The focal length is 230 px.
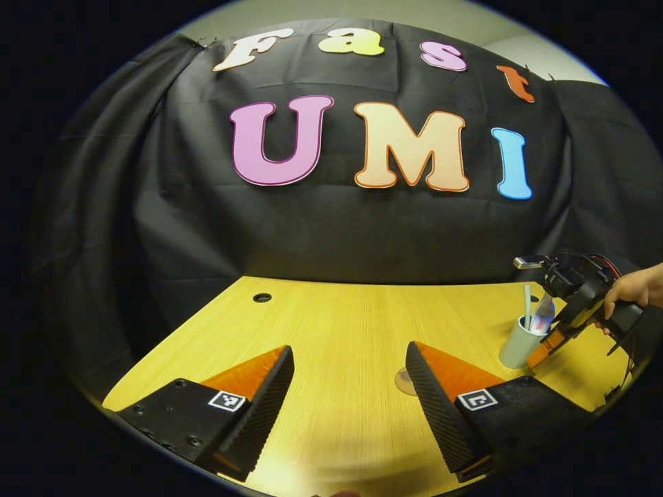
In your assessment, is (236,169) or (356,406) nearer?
(356,406)

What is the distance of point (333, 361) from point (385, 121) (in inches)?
25.56

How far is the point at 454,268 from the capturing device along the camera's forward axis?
2.084 ft

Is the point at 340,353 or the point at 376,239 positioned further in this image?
the point at 376,239

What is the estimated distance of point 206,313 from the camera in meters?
0.467

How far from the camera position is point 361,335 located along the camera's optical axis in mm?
426

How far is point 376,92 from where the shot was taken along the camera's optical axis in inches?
18.27

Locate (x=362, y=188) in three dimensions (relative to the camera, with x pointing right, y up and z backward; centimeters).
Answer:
(8.1, 18.4, -56.6)

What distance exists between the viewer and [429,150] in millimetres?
511

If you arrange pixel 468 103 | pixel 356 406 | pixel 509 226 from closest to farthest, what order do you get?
1. pixel 356 406
2. pixel 468 103
3. pixel 509 226

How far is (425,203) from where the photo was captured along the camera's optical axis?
0.567 m

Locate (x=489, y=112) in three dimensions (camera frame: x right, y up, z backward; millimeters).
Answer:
(490, 515, -441)

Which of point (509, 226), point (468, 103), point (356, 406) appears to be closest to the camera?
point (356, 406)

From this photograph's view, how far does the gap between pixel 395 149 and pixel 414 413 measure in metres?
0.653

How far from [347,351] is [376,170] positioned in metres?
0.495

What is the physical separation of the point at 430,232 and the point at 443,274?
0.574 ft

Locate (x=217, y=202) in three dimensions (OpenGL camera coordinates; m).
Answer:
(-0.351, 0.159, -0.599)

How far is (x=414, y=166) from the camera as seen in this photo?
1.745 feet

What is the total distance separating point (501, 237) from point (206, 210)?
963mm

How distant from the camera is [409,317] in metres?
0.487

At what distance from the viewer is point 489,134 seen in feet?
1.532

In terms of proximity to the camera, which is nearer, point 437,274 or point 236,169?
point 236,169

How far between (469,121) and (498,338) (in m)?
0.685
